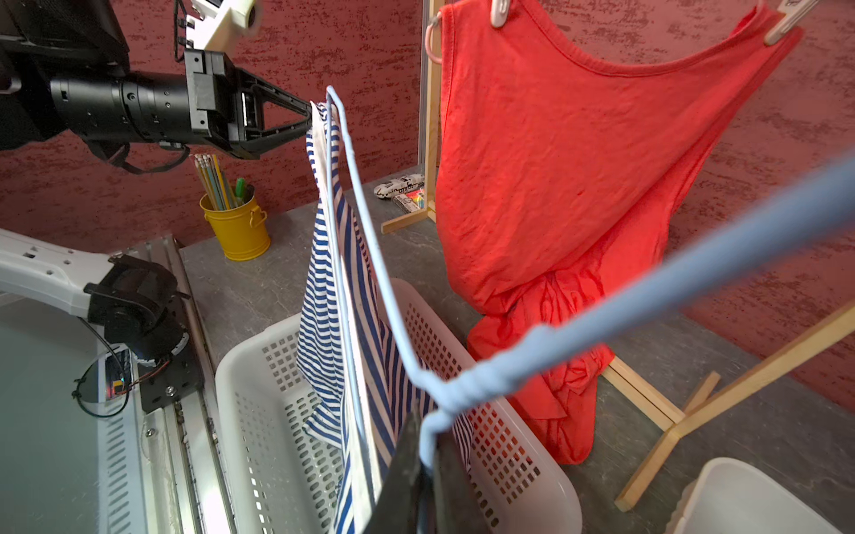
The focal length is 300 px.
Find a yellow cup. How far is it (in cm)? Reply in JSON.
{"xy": [238, 225], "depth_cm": 58.3}
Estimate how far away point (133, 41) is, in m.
0.495
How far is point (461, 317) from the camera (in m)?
0.551
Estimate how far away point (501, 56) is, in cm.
25.7
